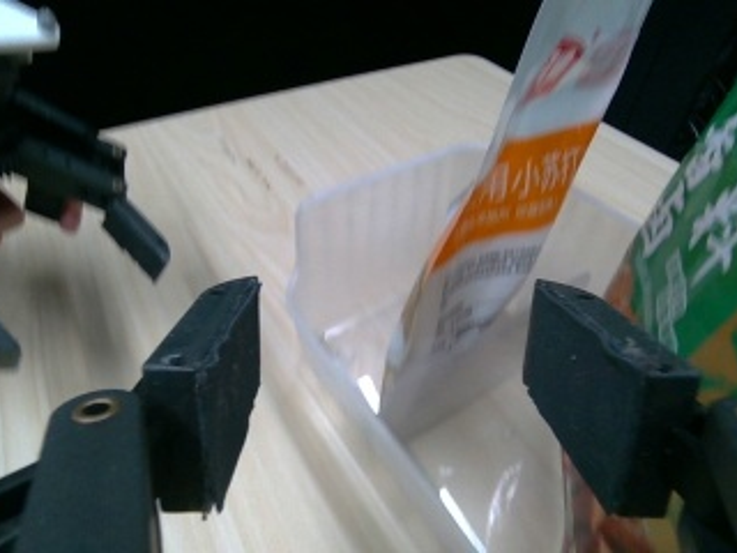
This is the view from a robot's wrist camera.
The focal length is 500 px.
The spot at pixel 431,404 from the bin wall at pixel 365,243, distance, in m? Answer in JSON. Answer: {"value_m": 0.094}
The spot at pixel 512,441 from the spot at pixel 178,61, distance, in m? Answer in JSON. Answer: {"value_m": 0.760}
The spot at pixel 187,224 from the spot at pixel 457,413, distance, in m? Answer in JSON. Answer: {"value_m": 0.234}
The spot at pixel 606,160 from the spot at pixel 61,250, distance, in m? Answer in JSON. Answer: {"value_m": 0.452}
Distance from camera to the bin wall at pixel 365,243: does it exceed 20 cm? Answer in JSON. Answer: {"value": true}
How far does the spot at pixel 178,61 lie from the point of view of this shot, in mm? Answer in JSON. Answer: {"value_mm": 767}
